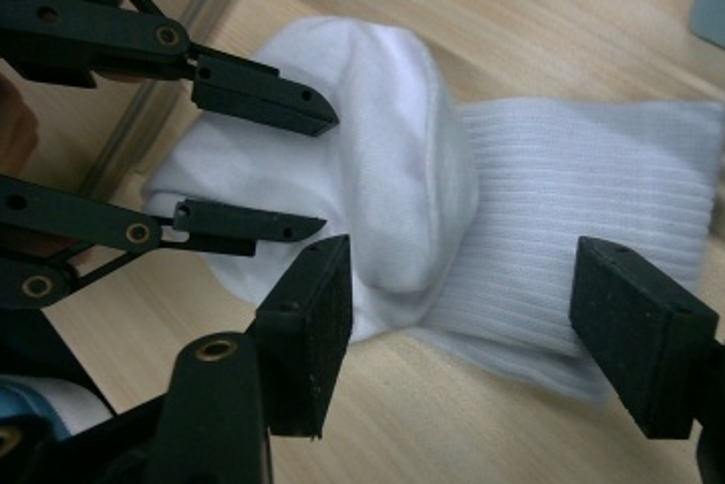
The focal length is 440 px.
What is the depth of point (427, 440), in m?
0.140
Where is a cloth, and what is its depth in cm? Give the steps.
Pixel: (574, 168)
Endpoints: (182, 140), (699, 263)
Apparent span = √((699 - 182)² + (263 - 140)²) = 531 px
Real span ≈ 15.9 cm
Distance from the camera = focal length × real span / apparent span = 440 × 15.9 / 531 = 13.2 cm
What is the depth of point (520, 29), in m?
0.145
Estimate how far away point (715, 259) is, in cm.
12.1
